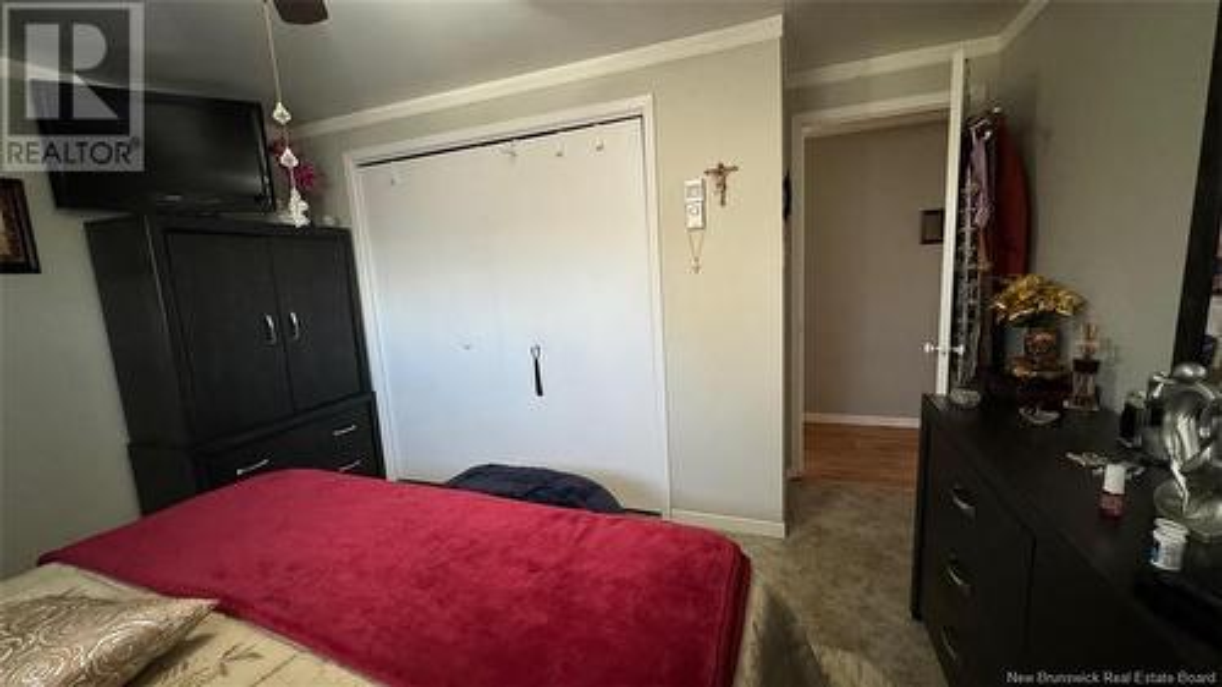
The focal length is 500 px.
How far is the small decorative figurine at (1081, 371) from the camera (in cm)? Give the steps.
Edges: (1090, 321), (1082, 409)
Physical size ~ 26.3 cm
Size in the image = sqrt((1090 - 1082)**2 + (409 - 321)**2) = 88 px
Distance from the camera = focal length * physical size / size in the image = 500 * 26.3 / 88 = 149.4 cm
